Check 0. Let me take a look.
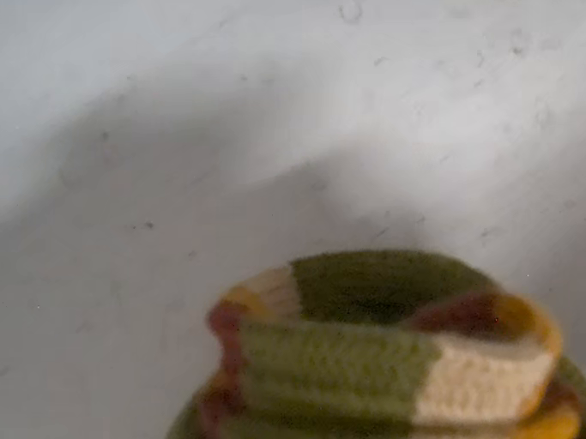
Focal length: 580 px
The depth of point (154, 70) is 100 mm.
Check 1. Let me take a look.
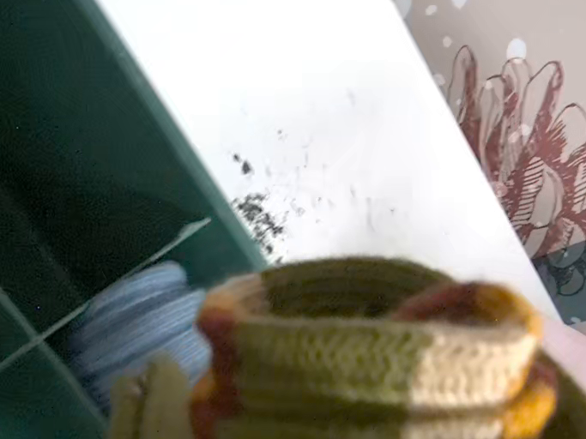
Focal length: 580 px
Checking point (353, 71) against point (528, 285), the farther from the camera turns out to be point (528, 285).
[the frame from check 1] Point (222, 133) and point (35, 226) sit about 120 mm from each other.
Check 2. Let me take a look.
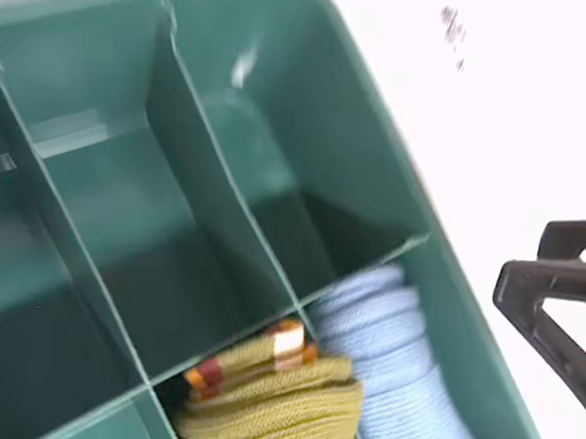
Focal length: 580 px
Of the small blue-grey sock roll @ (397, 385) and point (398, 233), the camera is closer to the small blue-grey sock roll @ (397, 385).
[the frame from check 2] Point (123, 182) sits 277 mm from the camera.
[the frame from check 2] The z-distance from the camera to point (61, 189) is 266 mm.
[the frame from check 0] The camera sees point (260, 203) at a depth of 102 mm.
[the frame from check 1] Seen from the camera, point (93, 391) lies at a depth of 154 mm.
